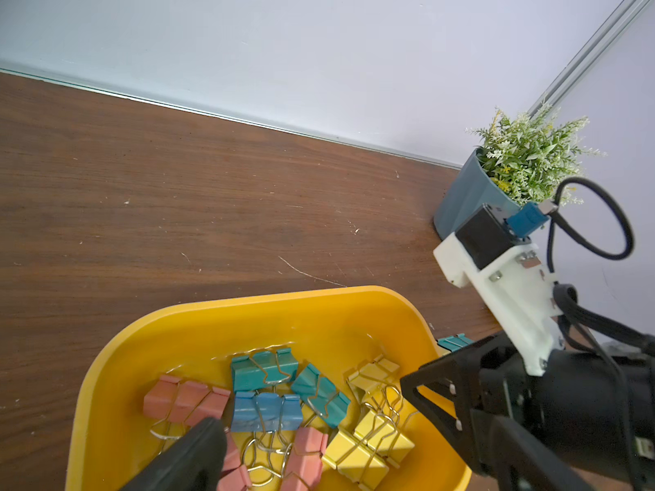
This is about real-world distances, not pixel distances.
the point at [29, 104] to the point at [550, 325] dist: 50.8 cm
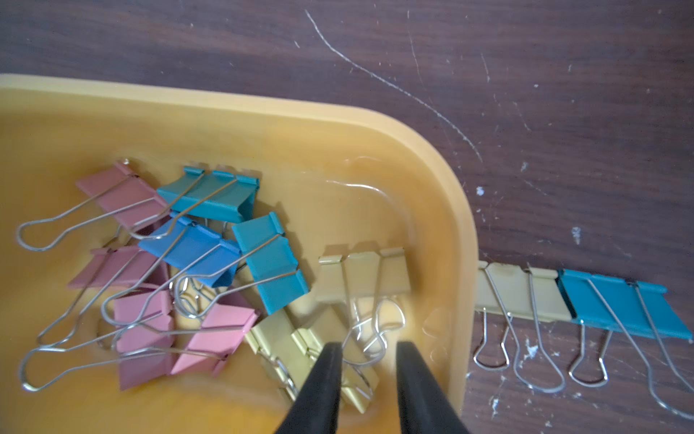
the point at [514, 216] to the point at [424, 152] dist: 9.3 cm
